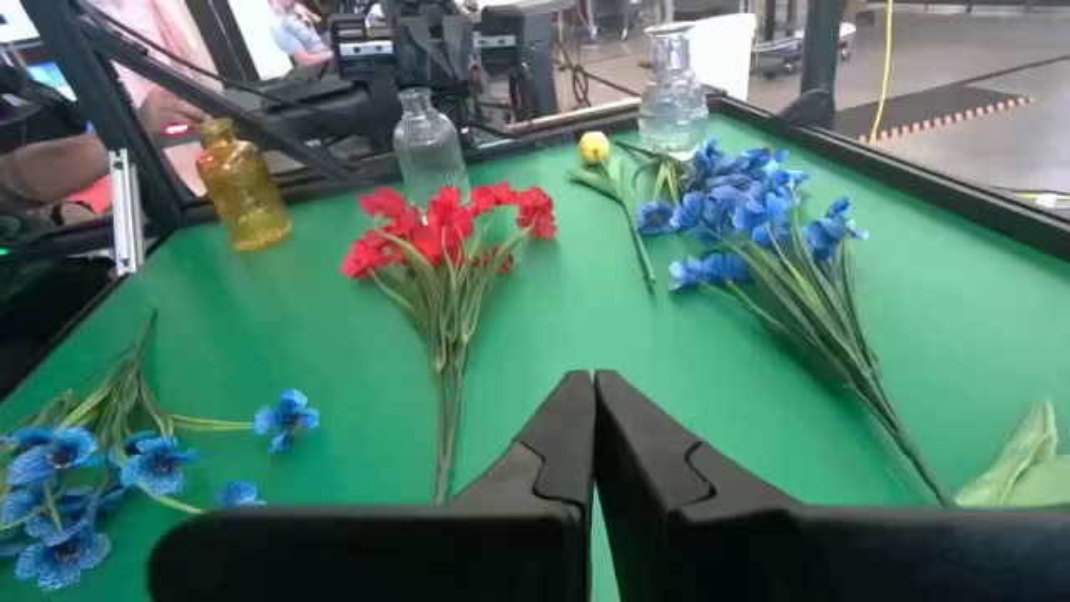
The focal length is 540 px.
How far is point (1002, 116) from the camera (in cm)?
266.2
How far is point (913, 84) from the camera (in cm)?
326.0
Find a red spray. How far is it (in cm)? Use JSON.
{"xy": [445, 226], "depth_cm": 41.3}
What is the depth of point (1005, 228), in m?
0.367
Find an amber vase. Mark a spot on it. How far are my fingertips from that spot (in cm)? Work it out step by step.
Where the fingertips would meet: at (595, 396), depth ≈ 10.9 cm
Amber vase: at (243, 184), depth ≈ 54.1 cm
Ahead = object depth − fingertip depth = 54.1 − 10.9 = 43.2 cm
Right of the fingertips ≈ -31.4 cm
Down from the fingertips ≈ -14.0 cm
Total distance = √(ahead² + right² + down²) = √(43.2² + (-31.4)² + (-14.0)²) = 55.2 cm
